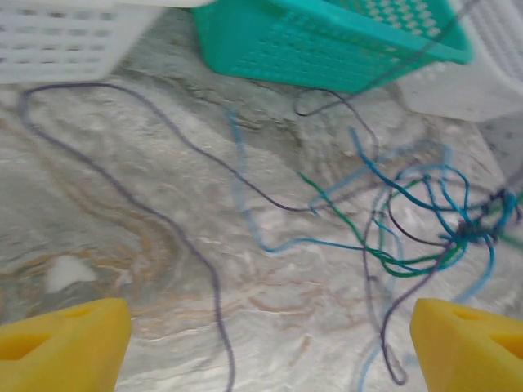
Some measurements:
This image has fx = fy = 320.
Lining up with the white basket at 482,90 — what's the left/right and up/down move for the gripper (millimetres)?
right by 217; up by 30
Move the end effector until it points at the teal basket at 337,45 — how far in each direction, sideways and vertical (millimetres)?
right by 48; up by 71
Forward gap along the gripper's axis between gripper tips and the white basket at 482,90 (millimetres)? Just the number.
273
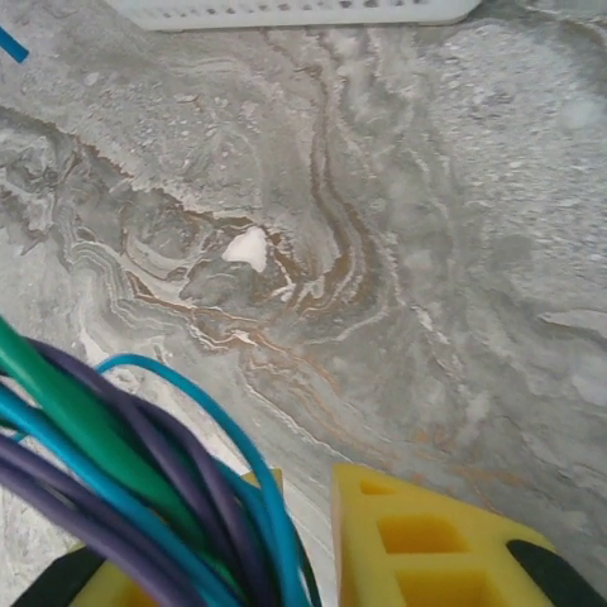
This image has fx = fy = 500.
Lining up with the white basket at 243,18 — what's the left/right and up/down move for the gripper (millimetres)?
left by 28; up by 95
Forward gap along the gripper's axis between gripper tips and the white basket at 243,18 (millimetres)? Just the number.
199
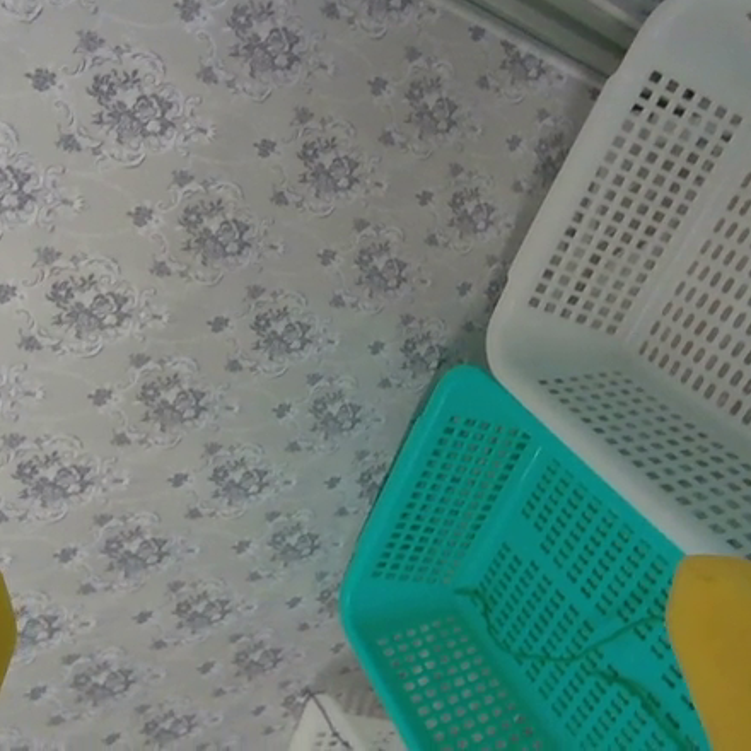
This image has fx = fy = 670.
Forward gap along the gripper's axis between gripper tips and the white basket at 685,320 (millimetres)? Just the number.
342
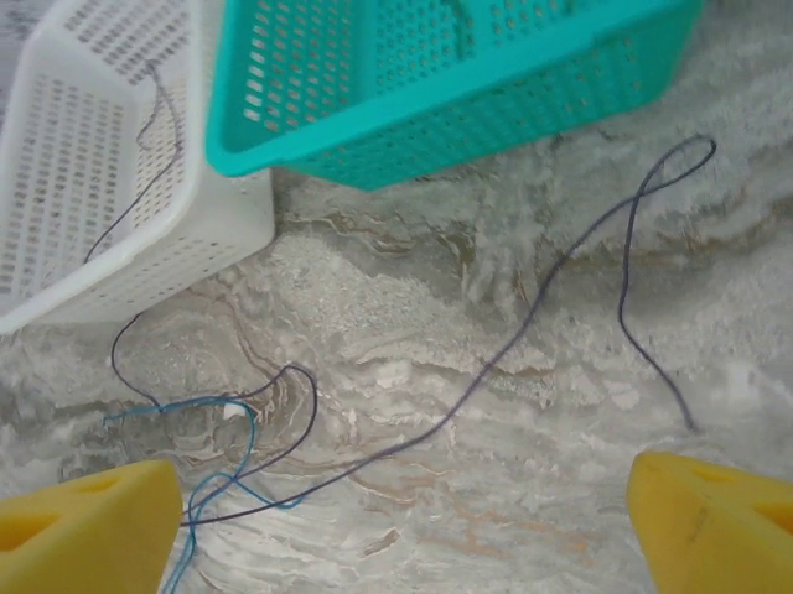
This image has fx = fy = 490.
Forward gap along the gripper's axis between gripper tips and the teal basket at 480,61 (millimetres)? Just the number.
132
